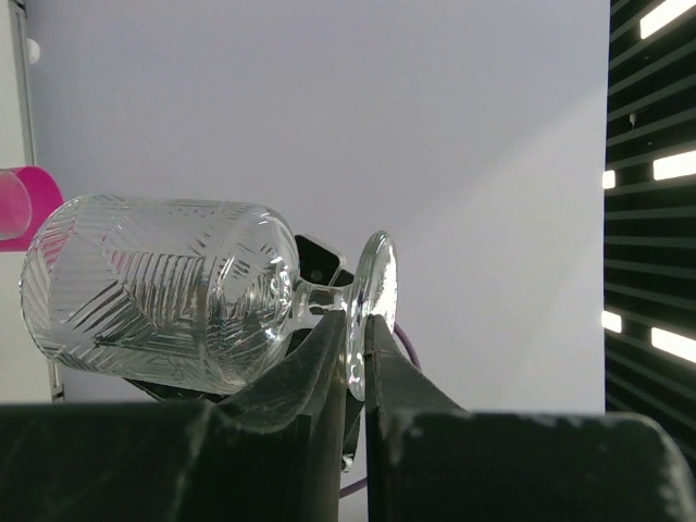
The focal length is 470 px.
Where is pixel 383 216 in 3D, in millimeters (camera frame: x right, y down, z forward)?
(60, -74, 793)

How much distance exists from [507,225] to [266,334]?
0.714 meters

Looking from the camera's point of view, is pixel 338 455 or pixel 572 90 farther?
pixel 572 90

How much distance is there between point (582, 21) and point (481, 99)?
0.715 feet

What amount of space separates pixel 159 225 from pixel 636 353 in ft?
9.355

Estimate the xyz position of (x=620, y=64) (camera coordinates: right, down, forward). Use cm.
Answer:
(151.4, -109.1, 252.6)

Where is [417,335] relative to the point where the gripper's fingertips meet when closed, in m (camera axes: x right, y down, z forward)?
(0.116, 0.109, 0.654)

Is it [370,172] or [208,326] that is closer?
[208,326]

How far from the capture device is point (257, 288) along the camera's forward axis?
0.487 feet

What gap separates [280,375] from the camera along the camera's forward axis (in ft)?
0.302

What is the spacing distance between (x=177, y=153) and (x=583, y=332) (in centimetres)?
75.6

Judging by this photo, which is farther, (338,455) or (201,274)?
(201,274)

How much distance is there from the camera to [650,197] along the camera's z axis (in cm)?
232.2

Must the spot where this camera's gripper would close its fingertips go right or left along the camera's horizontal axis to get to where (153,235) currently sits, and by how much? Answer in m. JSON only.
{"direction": "left", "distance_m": 0.064}

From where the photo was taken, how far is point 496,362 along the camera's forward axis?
0.806 metres

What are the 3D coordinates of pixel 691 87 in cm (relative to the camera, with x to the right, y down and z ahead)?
(162.9, -82.4, 213.4)

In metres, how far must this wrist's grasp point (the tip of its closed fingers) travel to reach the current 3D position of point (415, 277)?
0.659

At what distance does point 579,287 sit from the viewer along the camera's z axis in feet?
2.618

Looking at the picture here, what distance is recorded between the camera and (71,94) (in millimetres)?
787

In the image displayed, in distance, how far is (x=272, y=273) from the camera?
6.03 inches

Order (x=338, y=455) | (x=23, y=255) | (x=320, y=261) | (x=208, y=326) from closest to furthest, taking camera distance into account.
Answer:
(x=338, y=455) → (x=208, y=326) → (x=320, y=261) → (x=23, y=255)

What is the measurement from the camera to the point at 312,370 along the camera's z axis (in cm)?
9.4

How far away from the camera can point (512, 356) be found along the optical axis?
0.805 m

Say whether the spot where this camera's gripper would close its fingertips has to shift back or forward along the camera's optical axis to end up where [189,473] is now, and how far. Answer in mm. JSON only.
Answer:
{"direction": "back", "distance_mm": 117}

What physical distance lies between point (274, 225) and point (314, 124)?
2.168 ft

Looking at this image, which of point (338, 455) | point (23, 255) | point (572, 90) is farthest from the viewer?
point (572, 90)

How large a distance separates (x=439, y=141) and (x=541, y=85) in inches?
7.75
